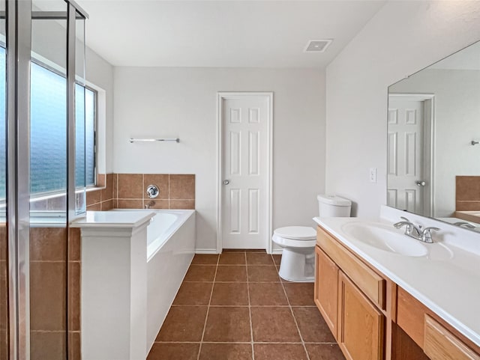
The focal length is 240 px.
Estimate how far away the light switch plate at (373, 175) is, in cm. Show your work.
Opposite edges: (373, 167), (373, 182)
Actual size ≈ 12.2 cm
Apparent size = 182 − 167 = 15 px
Distance from the camera = focal length × actual size ÷ apparent size = 240 × 12.2 ÷ 15 = 195.2 cm
